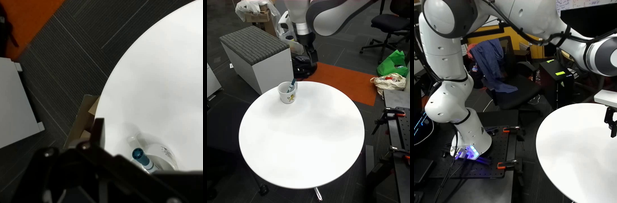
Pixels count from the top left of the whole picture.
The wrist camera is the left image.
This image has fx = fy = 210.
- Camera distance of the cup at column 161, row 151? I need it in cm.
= 37.6
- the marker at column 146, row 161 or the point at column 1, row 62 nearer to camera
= marker at column 146, row 161
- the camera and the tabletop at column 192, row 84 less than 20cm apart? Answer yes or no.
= No.
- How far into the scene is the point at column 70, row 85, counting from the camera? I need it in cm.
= 124.6
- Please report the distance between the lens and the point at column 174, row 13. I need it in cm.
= 36.5
